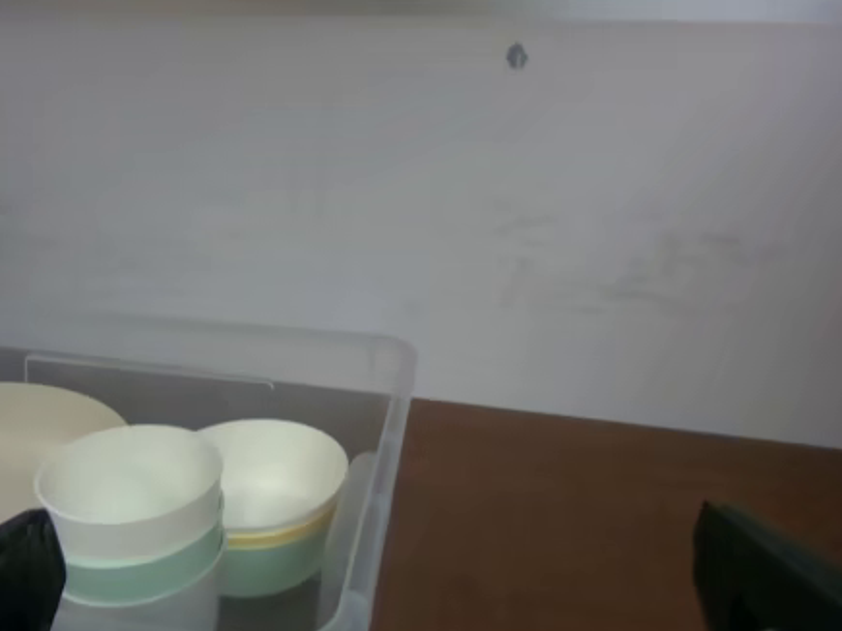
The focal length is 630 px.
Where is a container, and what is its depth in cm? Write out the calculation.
Location: (128, 492)
Endpoints: (35, 491), (219, 497)
Apparent size = sqrt((219 - 35)^2 + (497 - 491)^2) = 184 px
Real size: about 7.4 cm
Distance = focal length * real size / apparent size = 630 * 7.4 / 184 = 25.3 cm
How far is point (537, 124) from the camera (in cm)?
56.9
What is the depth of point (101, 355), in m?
0.46
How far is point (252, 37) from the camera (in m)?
0.59
